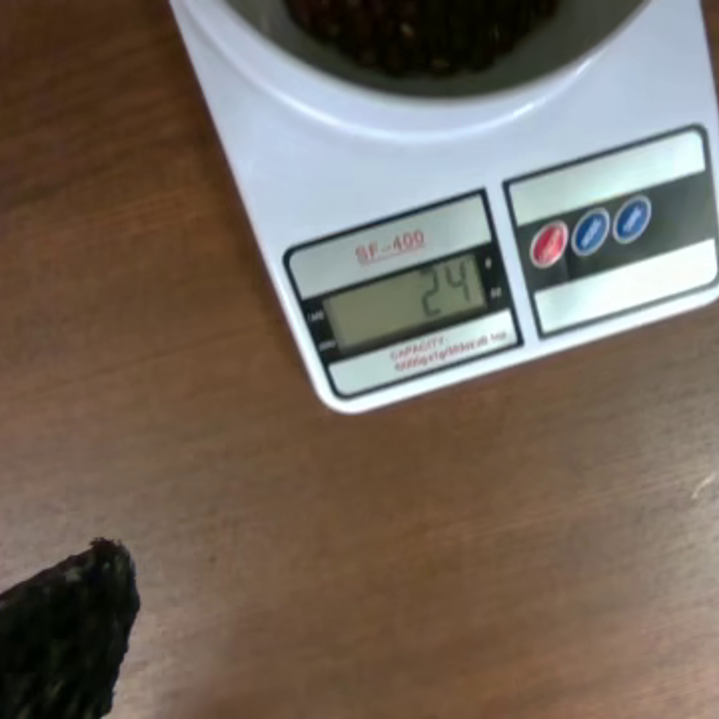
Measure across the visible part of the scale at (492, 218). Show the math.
Physical size ≈ 15.2 cm
Edges: (249, 212), (712, 73)
Apparent size = √((712 − 249)² + (212 − 73)²) = 483 px
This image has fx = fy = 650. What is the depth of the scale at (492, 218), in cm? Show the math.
Distance = focal length × physical size / apparent size = 650 × 15.2 / 483 = 20.5 cm
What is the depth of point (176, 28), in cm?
20.8
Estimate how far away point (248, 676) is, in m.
0.27
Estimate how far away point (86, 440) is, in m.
0.24
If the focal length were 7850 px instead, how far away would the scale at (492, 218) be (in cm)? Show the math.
Distance = focal length × physical size / apparent size = 7850 × 15.2 / 483 = 247.0 cm
